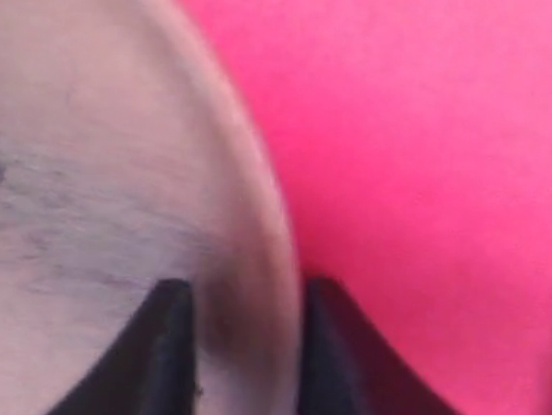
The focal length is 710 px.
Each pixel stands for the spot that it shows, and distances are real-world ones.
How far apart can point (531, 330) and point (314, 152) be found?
4.0 centimetres

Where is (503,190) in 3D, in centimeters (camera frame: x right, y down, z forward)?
(3.1, -0.3, 10.0)

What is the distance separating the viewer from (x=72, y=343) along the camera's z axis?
0.135 meters

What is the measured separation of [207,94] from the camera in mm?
107

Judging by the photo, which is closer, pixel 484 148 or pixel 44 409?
pixel 484 148

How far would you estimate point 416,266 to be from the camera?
110mm

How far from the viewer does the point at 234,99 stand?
0.354 feet

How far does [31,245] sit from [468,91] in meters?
0.082

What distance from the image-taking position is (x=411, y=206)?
4.18 inches

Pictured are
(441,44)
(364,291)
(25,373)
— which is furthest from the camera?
(25,373)

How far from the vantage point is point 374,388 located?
0.284 ft

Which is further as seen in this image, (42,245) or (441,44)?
(42,245)

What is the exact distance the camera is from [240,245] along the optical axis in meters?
0.113

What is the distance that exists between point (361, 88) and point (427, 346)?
42mm

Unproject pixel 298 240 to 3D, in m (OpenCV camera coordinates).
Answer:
(0.004, 0.005, 0.117)

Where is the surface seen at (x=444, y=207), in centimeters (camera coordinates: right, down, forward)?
(2.4, 0.0, 10.4)

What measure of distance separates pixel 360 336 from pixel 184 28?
5.1 centimetres

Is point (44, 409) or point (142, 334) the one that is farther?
point (44, 409)

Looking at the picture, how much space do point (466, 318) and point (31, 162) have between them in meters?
0.076

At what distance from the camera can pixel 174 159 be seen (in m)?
0.112

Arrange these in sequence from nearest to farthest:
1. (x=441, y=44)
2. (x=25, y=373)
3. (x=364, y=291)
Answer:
(x=441, y=44), (x=364, y=291), (x=25, y=373)

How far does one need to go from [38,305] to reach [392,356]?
0.236ft

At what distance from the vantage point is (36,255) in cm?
13.1
